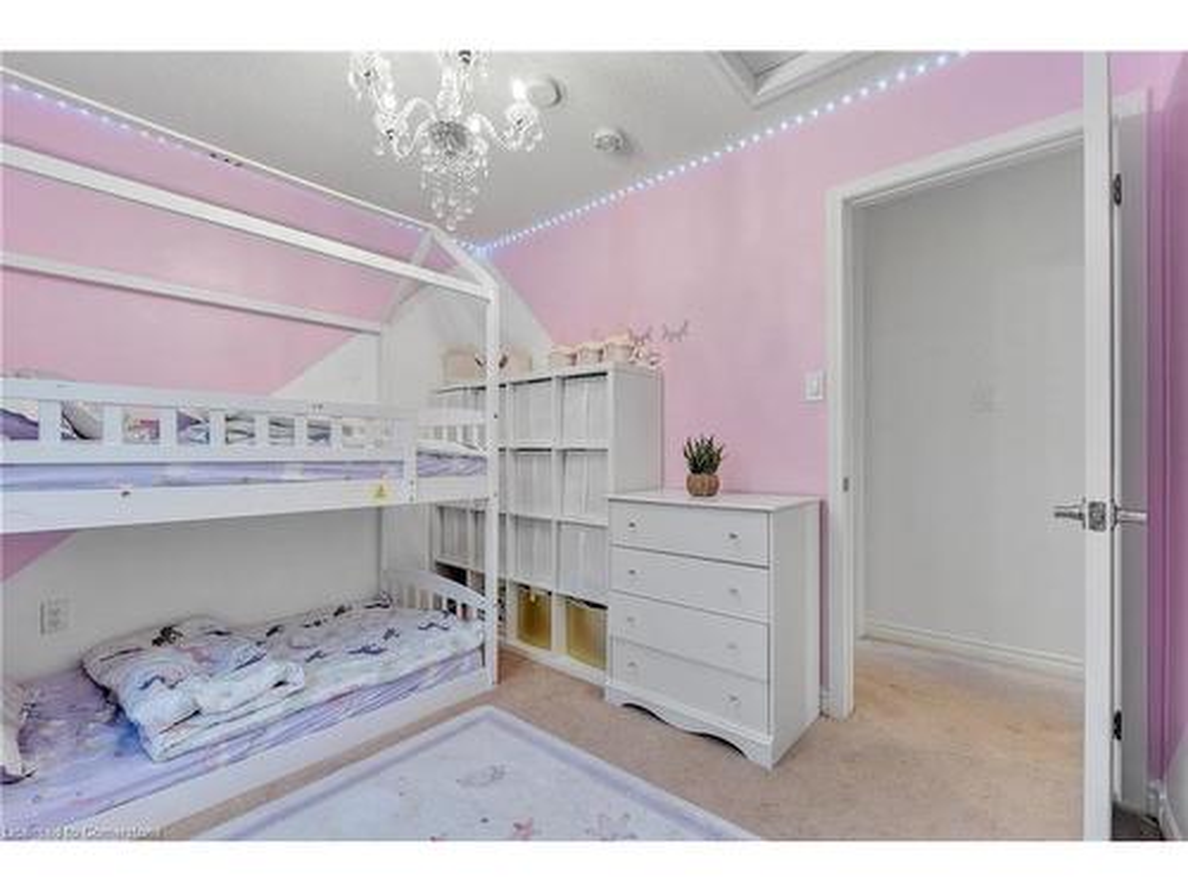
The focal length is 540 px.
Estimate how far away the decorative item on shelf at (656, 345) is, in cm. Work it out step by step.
Edge pixels: (626, 344), (689, 334)
True size ~ 30.7 cm
Apparent size = sqrt((689 - 626)**2 + (344 - 334)**2) = 64 px
Depth = focal length * true size / apparent size = 540 * 30.7 / 64 = 259.0 cm
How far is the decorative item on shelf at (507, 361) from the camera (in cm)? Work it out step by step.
Edge pixels: (475, 365), (532, 362)
True size ~ 31.8 cm
Apparent size = sqrt((532 - 475)**2 + (365 - 362)**2) = 57 px
Depth = focal length * true size / apparent size = 540 * 31.8 / 57 = 301.3 cm
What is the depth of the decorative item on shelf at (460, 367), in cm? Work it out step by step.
Edge pixels: (441, 365), (485, 365)
True size ~ 25.5 cm
Apparent size = 485 - 441 = 44 px
Depth = focal length * true size / apparent size = 540 * 25.5 / 44 = 313.0 cm
